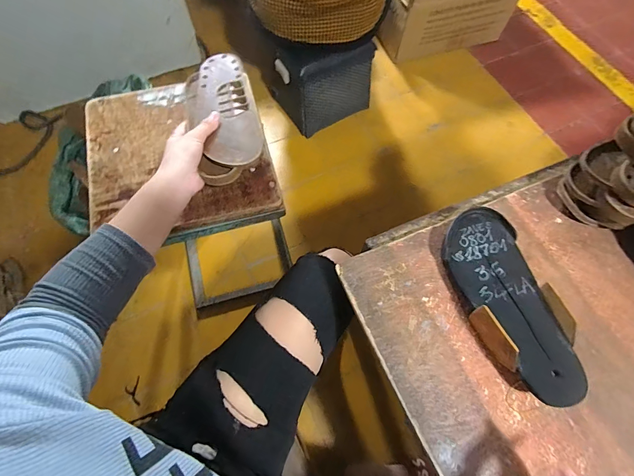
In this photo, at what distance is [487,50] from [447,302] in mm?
1503

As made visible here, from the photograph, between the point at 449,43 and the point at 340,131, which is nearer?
the point at 340,131

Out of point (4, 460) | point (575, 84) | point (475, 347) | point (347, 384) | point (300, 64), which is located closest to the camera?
point (4, 460)

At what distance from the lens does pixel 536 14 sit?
5.087 feet

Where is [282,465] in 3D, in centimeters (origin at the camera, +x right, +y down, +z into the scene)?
(-5.5, 35.6, 52.4)

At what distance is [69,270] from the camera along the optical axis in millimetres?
358

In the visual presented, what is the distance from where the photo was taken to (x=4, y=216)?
1.118 m

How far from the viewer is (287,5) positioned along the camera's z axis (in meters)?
0.900

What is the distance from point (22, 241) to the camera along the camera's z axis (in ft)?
3.602

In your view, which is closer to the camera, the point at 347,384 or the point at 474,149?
the point at 347,384

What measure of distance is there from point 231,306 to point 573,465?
2.695 feet

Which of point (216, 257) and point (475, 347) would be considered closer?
point (475, 347)

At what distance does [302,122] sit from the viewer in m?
1.180

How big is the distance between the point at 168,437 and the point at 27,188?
1.142 metres

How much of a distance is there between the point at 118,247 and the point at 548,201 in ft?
1.928

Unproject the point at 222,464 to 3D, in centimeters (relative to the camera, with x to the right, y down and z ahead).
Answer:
(-12.7, 30.3, 44.7)

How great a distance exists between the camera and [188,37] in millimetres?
1231

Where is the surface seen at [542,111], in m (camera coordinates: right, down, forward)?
(0.925, -0.517, 1.370)

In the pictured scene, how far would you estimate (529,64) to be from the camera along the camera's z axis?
1436 mm

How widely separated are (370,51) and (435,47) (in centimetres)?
47.9

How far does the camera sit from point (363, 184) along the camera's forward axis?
1153mm

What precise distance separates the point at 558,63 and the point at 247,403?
1.749 metres

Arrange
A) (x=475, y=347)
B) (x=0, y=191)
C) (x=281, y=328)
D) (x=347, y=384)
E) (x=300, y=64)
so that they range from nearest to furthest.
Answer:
(x=475, y=347)
(x=281, y=328)
(x=347, y=384)
(x=300, y=64)
(x=0, y=191)
